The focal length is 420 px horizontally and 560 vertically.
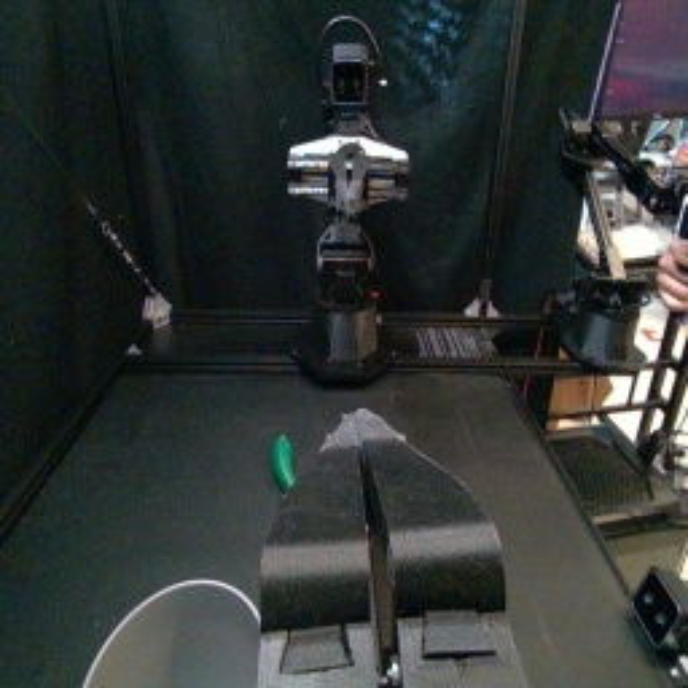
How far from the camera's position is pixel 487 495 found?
51.8 centimetres

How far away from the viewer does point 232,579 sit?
0.423 metres

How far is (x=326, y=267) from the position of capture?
67.2cm
